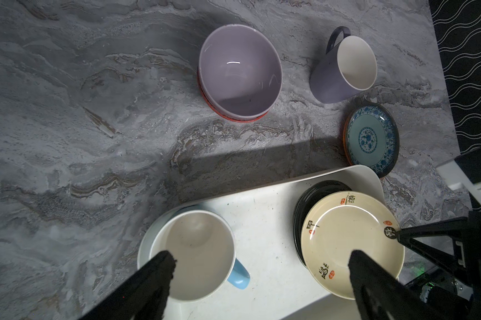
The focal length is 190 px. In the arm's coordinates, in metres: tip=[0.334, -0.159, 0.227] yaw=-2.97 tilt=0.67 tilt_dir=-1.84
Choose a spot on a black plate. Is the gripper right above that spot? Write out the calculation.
Black plate: at (326, 187)
Spot straight below the gripper: (226, 220)
Gap right in the image ≈ 0.185 m
Gap up in the image ≈ 0.028 m
Image right, in the arm's axes = (cos(yaw), sin(yaw)) = (cos(-2.97), sin(-2.97)) = (-0.985, -0.171)
Image up, in the arm's axes = (-sin(yaw), cos(yaw)) = (0.171, -0.985)
Move = gap right × image right + gap up × image up = 0.185 × (-0.985, -0.171) + 0.028 × (0.171, -0.985) = (-0.177, -0.059) m
New position = tip + move = (0.334, -0.159) + (-0.177, -0.059) = (0.157, -0.218) m
Distance to move = √((-0.177)² + (-0.059)²) = 0.187 m
Lined up (within 0.02 m)? 0.187 ≥ 0.02, so no
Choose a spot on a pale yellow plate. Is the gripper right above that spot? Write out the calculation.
Pale yellow plate: at (350, 222)
Spot straight below the gripper: (226, 220)
Gap right in the image ≈ 0.219 m
Gap up in the image ≈ -0.028 m
Image right, in the arm's axes = (cos(yaw), sin(yaw)) = (cos(-2.97), sin(-2.97)) = (-0.985, -0.171)
Image up, in the arm's axes = (-sin(yaw), cos(yaw)) = (0.171, -0.985)
Move = gap right × image right + gap up × image up = 0.219 × (-0.985, -0.171) + (-0.028) × (0.171, -0.985) = (-0.221, -0.010) m
New position = tip + move = (0.334, -0.159) + (-0.221, -0.010) = (0.113, -0.169) m
Distance to move = √((-0.221)² + (-0.010)²) = 0.221 m
Lined up (within 0.02 m)? 0.221 ≥ 0.02, so no
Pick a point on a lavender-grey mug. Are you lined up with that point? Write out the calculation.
Lavender-grey mug: at (334, 86)
Spot straight below the gripper: (226, 220)
Gap right in the image ≈ 0.187 m
Gap up in the image ≈ 0.191 m
Image right, in the arm's axes = (cos(yaw), sin(yaw)) = (cos(-2.97), sin(-2.97)) = (-0.985, -0.171)
Image up, in the arm's axes = (-sin(yaw), cos(yaw)) = (0.171, -0.985)
Move = gap right × image right + gap up × image up = 0.187 × (-0.985, -0.171) + 0.191 × (0.171, -0.985) = (-0.152, -0.220) m
New position = tip + move = (0.334, -0.159) + (-0.152, -0.220) = (0.182, -0.379) m
Distance to move = √((-0.152)² + (-0.220)²) = 0.267 m
Lined up (within 0.02 m)? 0.267 ≥ 0.02, so no
